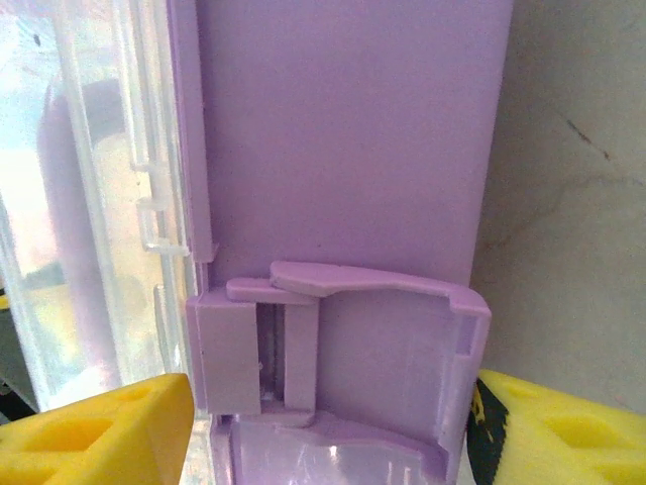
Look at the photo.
how far away is the purple latch at (343, 344) from the camera in this shot
I need it in centimeters. Answer: about 8.6 cm
For the log: distance between the point at (389, 116) and the purple latch at (343, 344), in centimeters? Answer: about 4.8 cm
the point at (536, 212) or the point at (173, 193) nearer to camera Answer: the point at (173, 193)
Is the point at (389, 116) more distant from the camera than 4 cm? Answer: yes
How far from the camera would you say the point at (264, 233) is, in centimeters? Answer: about 8.2 cm
How far off is the point at (173, 383) from whoever took this picture, in centimeters? Answer: about 8.3 cm
The point at (222, 184) closer than 16 cm to the lens? Answer: yes
Tell me how far into the scene the point at (435, 455) sits, measured from the camera. I need it in centimeters. Answer: about 8.8 cm
